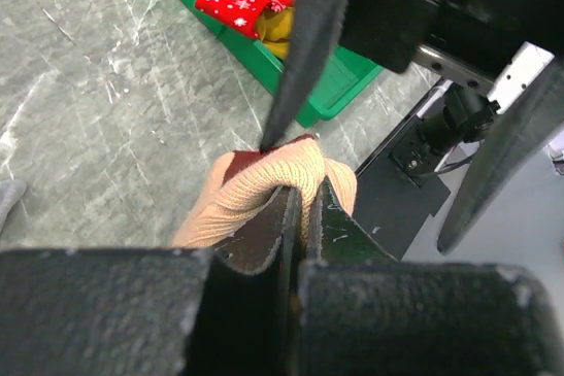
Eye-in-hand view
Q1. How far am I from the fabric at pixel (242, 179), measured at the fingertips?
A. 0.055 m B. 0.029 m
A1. B.

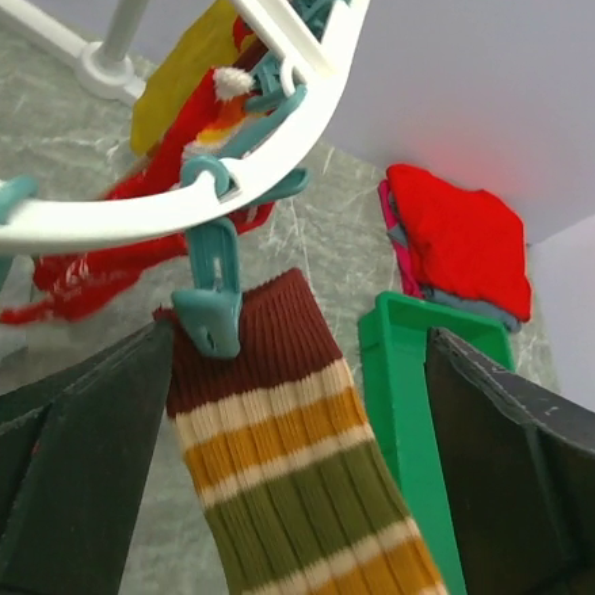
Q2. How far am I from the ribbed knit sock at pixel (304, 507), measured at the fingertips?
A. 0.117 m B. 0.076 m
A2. B.

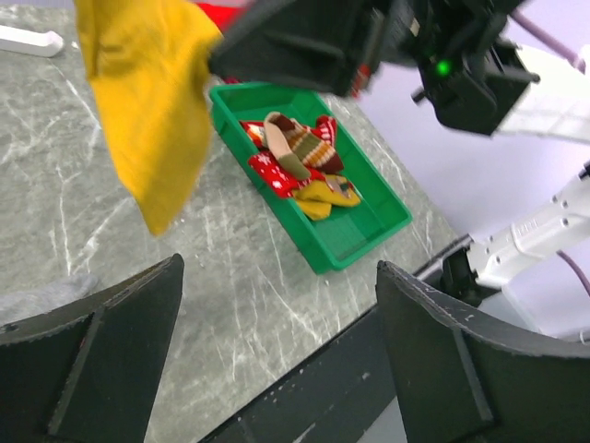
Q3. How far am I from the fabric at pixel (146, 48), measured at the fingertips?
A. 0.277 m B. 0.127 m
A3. B.

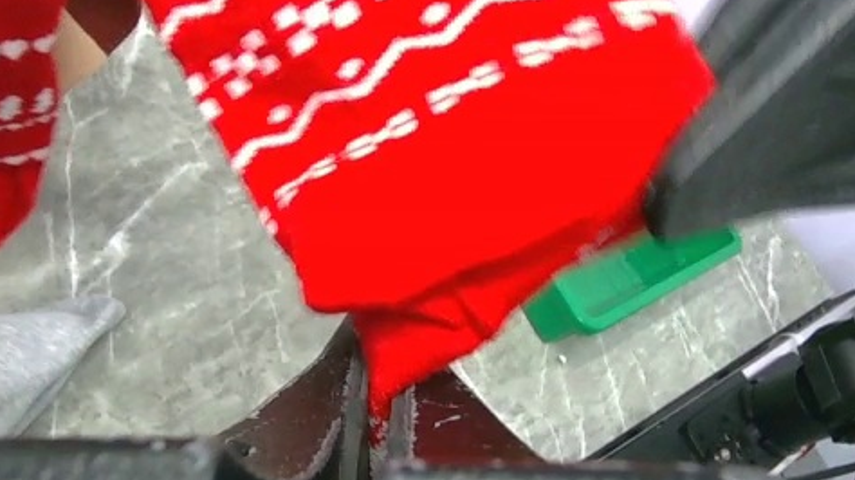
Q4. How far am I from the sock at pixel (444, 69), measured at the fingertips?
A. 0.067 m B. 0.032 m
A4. A.

